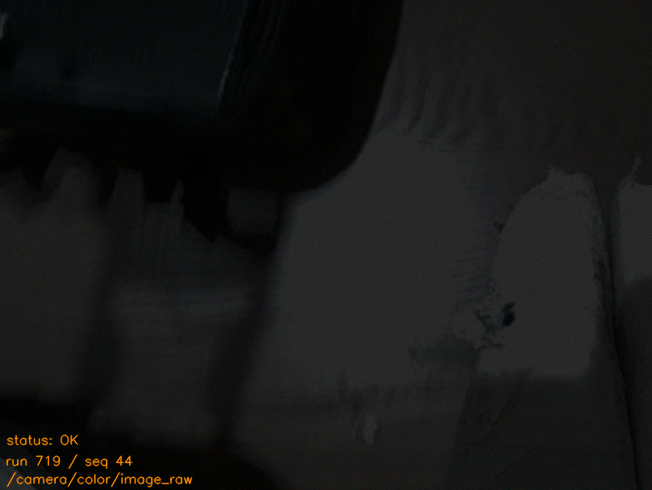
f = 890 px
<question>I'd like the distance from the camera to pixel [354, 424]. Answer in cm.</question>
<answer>63.8 centimeters.</answer>
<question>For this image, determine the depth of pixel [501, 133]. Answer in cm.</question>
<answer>63.6 centimeters.</answer>
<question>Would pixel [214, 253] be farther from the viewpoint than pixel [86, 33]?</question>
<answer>Yep.</answer>
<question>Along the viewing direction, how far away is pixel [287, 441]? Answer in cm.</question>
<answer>64.7 centimeters.</answer>
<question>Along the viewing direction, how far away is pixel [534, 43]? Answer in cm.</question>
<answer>63.8 centimeters.</answer>
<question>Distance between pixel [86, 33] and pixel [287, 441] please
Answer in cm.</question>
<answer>29.5 centimeters.</answer>
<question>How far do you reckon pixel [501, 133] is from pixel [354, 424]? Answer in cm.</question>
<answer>23.1 centimeters.</answer>
